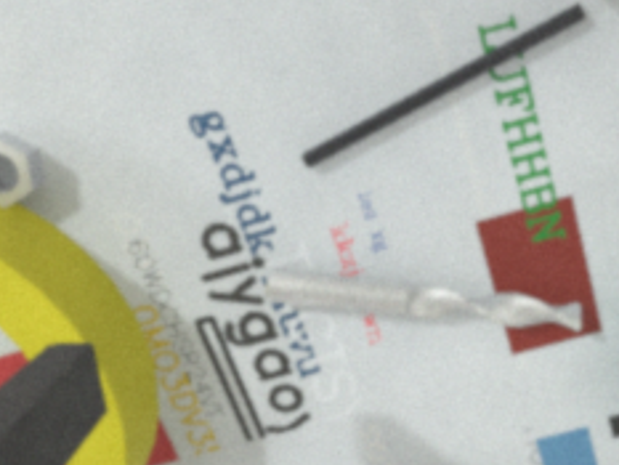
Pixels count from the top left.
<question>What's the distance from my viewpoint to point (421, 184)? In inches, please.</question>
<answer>6.8 inches.</answer>
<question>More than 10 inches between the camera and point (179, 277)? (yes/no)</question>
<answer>No</answer>
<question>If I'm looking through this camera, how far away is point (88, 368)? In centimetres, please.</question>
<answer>Roughly 13.9 centimetres.</answer>
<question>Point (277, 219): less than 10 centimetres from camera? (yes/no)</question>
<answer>No</answer>
